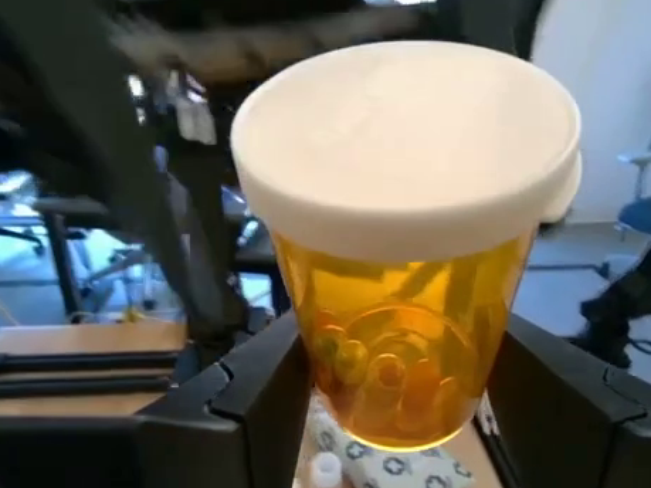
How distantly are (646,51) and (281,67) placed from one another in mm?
3790

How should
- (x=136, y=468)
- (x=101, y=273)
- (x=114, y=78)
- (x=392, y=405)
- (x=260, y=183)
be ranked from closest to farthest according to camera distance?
1. (x=136, y=468)
2. (x=260, y=183)
3. (x=392, y=405)
4. (x=114, y=78)
5. (x=101, y=273)

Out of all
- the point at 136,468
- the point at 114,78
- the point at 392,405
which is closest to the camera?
the point at 136,468

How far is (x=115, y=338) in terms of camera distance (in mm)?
785

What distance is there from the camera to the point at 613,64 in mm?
3032

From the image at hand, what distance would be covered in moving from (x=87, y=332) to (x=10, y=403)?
0.556 feet

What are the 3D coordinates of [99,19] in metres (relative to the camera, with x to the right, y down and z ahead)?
(-0.049, -0.049, 0.101)

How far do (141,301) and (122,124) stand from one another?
8.540 ft

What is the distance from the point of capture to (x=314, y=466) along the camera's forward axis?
0.50 m

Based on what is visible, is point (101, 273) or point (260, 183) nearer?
point (260, 183)

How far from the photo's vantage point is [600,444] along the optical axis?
0.06m

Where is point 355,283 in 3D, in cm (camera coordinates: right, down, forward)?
(0.4, 0.5, 6.3)

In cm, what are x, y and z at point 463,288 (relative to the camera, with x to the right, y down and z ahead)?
(1.9, 0.6, 6.3)

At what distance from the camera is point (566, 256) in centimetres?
311.6

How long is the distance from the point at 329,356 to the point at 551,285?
10.000 ft

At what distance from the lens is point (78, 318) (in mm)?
2239

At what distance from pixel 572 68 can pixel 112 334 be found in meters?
3.33

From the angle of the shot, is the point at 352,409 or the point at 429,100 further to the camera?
the point at 352,409

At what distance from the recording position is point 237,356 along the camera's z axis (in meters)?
0.08

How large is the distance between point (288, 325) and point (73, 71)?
7.2 cm

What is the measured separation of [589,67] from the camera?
9.988 ft

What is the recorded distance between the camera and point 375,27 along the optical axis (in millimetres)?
146

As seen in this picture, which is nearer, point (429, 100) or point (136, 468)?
point (136, 468)
